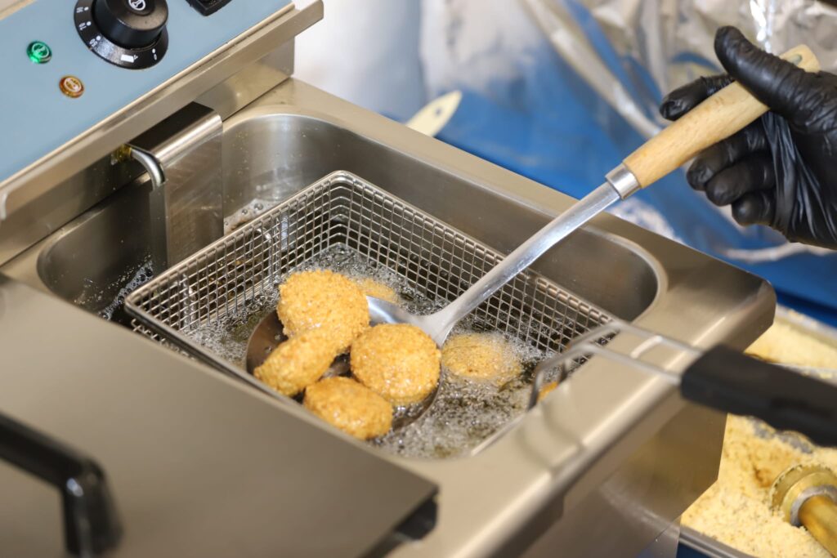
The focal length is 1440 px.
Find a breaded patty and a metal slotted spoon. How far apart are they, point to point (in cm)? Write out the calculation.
Breaded patty: pixel (323, 307), depth ≈ 74.0 cm
Metal slotted spoon: pixel (598, 200), depth ≈ 73.9 cm
Offset across the image ≈ 15.2 cm
Depth offset = 74.0 − 73.9 = 0.1 cm
Total distance = √(offset across the image² + depth offset²) = √(15.2² + 0.1²) = 15.2 cm
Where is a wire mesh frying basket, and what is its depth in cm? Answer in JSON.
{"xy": [362, 235], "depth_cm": 82.2}
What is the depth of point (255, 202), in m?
0.84
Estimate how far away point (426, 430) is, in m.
0.72
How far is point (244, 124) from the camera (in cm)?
82.2
